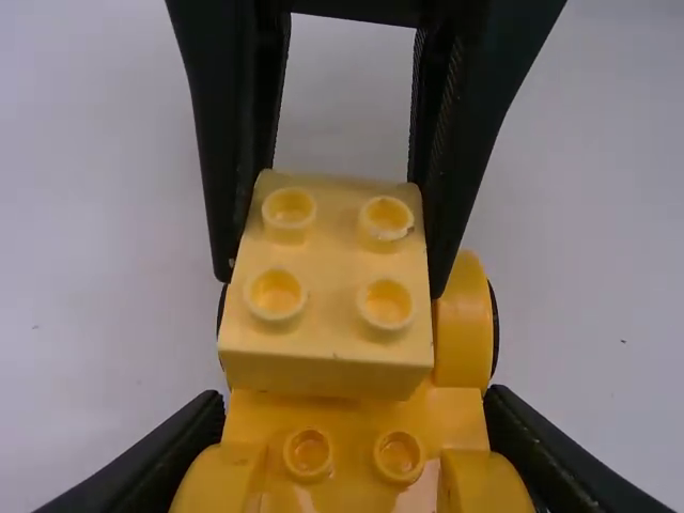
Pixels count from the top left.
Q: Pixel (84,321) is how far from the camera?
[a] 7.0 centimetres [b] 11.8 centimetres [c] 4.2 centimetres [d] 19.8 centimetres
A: b
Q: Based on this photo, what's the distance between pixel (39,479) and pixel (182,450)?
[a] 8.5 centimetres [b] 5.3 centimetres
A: b
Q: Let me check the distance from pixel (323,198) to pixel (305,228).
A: 0.9 centimetres
